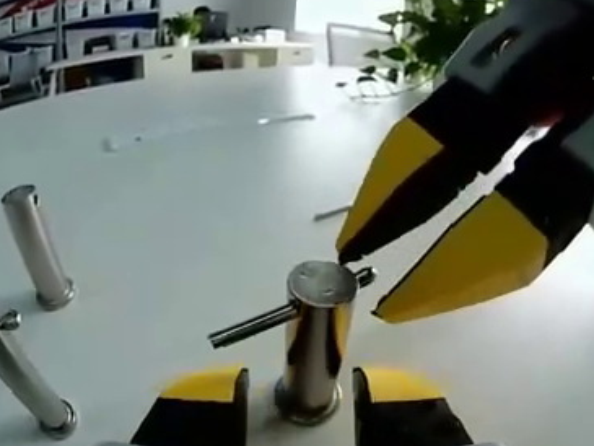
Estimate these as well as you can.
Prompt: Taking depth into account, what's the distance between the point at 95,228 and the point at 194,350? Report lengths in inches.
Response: Looks like 5.2 in.

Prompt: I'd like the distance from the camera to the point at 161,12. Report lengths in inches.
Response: Estimated at 160.0 in.

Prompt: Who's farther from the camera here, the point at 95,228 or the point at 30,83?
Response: The point at 30,83 sits farther back.

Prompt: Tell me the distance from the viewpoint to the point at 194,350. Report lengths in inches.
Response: Its depth is about 5.6 in.

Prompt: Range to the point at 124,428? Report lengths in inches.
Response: That's 4.1 in.

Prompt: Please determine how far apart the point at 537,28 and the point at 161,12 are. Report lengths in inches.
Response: Roughly 212.1 in in a straight line.

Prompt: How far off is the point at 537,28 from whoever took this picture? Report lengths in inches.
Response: 3.2 in, roughly.

